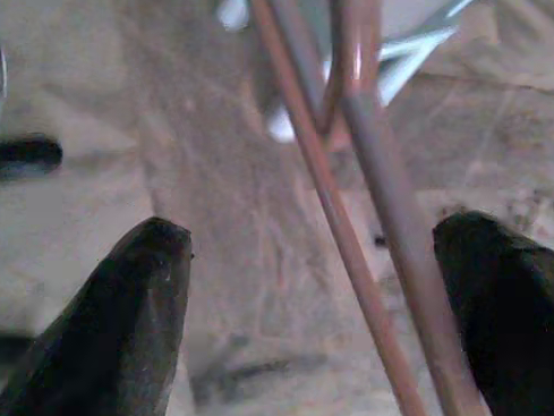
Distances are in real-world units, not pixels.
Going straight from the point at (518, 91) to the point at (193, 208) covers 0.928 meters.
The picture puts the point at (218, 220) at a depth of 0.840 meters.
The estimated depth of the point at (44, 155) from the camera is 0.743 meters.
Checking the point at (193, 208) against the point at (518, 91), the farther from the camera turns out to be the point at (518, 91).
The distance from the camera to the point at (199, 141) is 0.863 meters.
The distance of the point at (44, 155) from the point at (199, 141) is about 0.264 meters.
